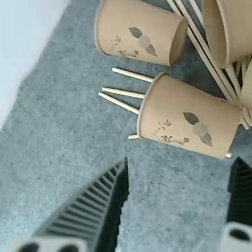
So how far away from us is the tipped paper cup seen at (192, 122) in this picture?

About 21.4 cm.

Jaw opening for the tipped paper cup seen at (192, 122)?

About 6.1 cm.

